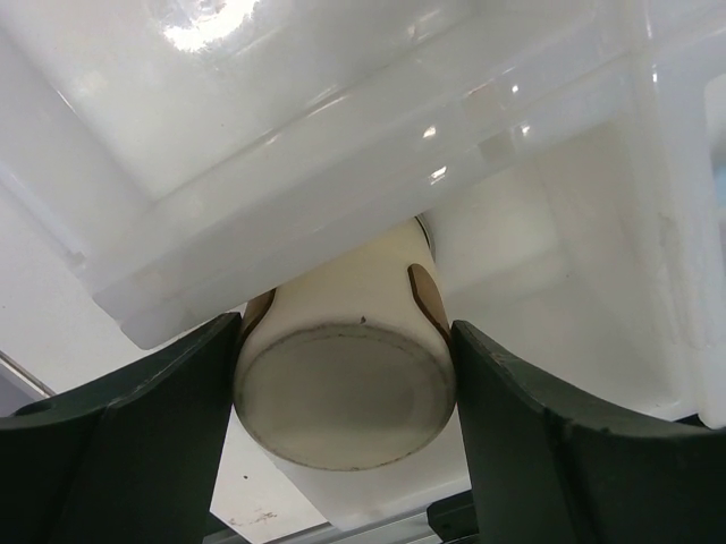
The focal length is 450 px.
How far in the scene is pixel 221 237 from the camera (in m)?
0.105

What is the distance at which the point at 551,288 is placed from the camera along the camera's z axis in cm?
20.0

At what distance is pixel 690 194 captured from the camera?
0.093 meters

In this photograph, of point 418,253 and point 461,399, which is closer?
point 461,399

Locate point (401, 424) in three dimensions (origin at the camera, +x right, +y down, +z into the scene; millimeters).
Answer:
(11, 42, 127)

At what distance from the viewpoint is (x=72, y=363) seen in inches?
9.17

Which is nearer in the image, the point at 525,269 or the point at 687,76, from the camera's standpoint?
the point at 687,76

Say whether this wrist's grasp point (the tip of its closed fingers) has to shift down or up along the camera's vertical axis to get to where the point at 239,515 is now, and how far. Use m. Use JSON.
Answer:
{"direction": "down", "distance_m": 0.030}

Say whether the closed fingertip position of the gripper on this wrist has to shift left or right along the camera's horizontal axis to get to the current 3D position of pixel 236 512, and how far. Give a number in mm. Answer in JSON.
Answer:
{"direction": "left", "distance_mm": 19}

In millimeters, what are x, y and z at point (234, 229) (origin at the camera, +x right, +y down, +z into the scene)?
(-29, -11, 104)

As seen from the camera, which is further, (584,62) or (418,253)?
(418,253)

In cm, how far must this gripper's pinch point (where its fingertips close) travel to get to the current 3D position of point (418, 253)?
3.5

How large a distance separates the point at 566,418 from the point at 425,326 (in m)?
0.049

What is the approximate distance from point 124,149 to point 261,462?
13.1 centimetres

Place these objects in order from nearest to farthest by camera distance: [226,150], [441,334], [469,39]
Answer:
[441,334] < [469,39] < [226,150]

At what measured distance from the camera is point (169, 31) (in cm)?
14.9

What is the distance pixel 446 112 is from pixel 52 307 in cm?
21.1

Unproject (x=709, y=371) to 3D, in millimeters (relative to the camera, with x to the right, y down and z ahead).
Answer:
(97, 26, 123)

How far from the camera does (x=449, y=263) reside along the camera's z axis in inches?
7.84

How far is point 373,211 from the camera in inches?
3.98

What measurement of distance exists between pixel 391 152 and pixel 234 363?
0.059 meters

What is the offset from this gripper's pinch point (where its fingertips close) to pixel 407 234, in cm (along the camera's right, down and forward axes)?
(2.2, -3.2, 1.0)

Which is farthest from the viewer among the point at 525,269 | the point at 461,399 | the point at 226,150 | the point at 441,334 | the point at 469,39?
the point at 525,269

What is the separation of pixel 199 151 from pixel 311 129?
0.046m

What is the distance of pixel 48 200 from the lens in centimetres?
15.7

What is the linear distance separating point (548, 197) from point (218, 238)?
13.4cm

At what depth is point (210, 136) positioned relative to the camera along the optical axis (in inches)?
6.60
